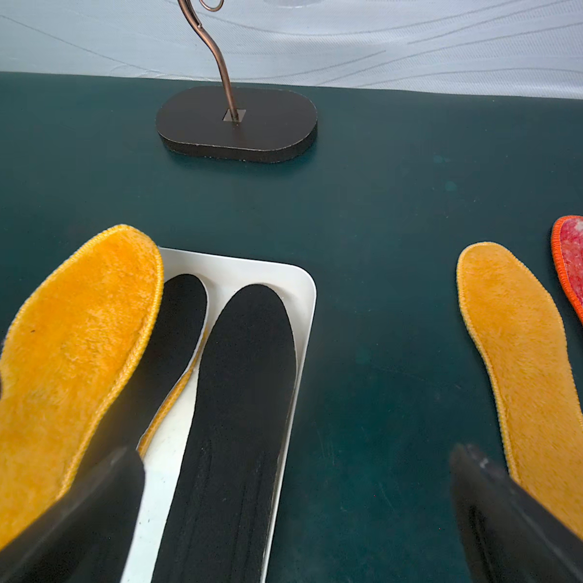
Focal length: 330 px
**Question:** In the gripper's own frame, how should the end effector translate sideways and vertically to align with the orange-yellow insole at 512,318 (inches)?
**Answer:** 7.8 right, 2.6 down

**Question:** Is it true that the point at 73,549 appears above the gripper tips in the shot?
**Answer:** no

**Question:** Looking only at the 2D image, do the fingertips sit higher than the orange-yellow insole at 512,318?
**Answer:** no

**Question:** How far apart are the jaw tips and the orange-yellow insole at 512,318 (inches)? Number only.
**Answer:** 11.1

